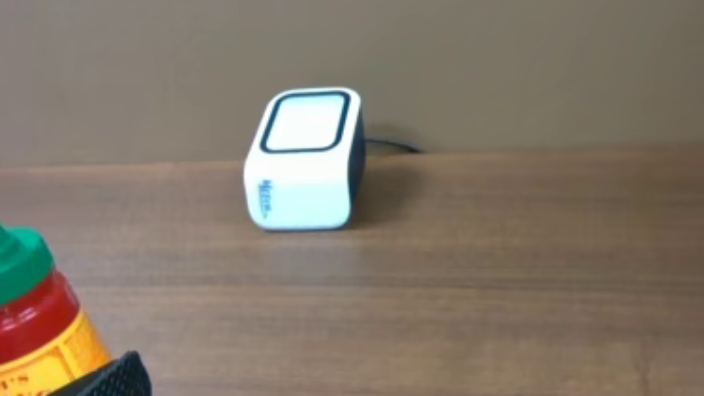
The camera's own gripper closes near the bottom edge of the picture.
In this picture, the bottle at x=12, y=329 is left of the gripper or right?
left
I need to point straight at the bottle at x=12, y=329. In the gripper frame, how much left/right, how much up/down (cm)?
15.0 centimeters to the left; 6.7 centimeters down
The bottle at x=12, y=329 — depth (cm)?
roughly 20.9 centimeters
